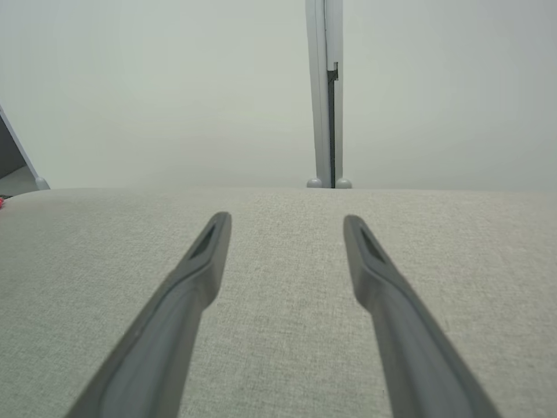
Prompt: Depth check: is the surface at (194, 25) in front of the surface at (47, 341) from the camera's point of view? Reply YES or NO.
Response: NO

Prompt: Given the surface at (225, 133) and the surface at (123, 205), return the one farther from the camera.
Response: surface at (225, 133)

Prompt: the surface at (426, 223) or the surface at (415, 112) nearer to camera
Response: surface at (426, 223)

